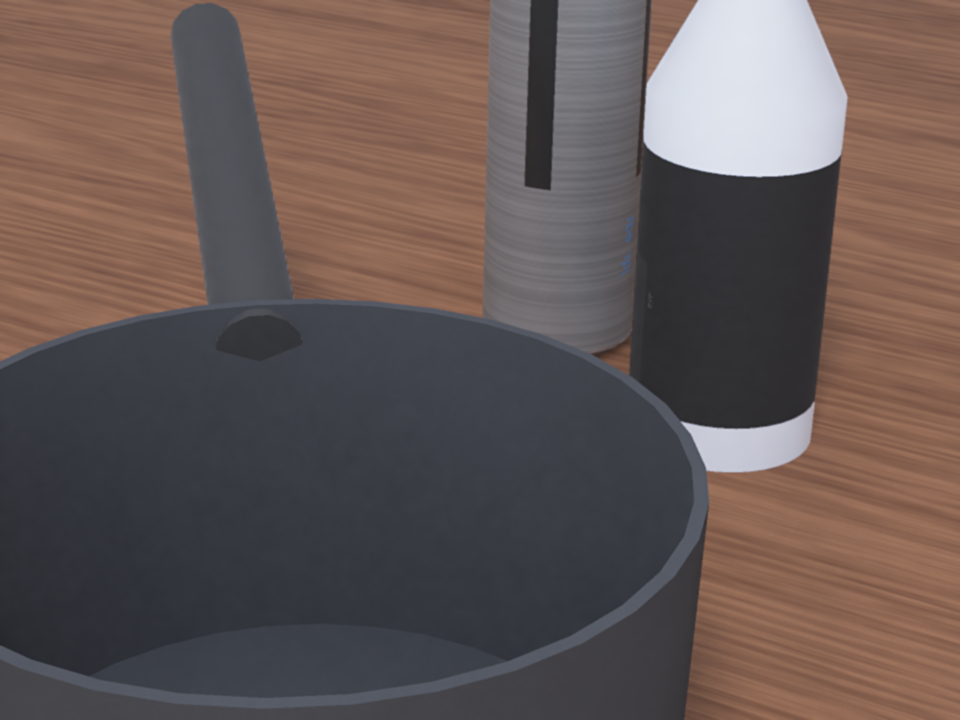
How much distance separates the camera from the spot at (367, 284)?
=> Around 0.724 m.
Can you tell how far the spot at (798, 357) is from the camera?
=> Around 0.589 m.
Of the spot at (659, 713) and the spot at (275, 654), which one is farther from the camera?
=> The spot at (275, 654).
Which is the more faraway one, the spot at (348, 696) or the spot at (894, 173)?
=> The spot at (894, 173).
